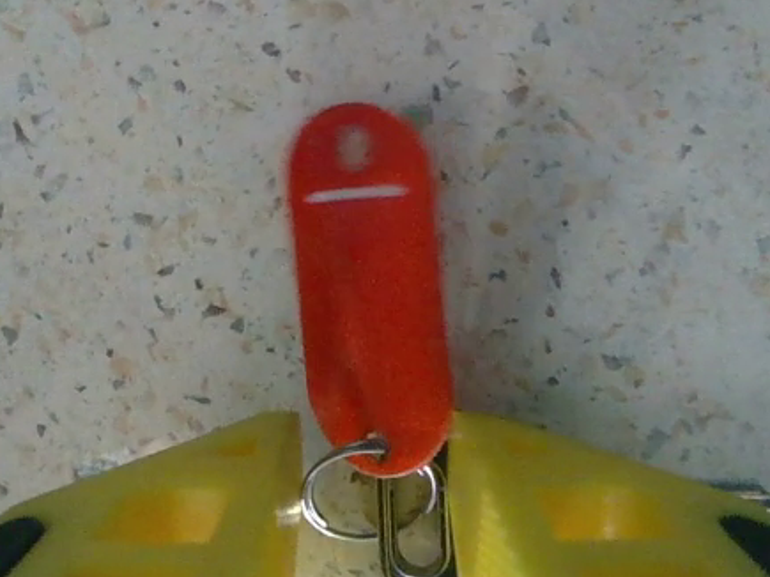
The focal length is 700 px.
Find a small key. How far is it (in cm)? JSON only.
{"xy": [367, 276], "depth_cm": 8.5}
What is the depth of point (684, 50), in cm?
9.1
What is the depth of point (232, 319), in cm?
9.9
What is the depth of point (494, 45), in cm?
9.4
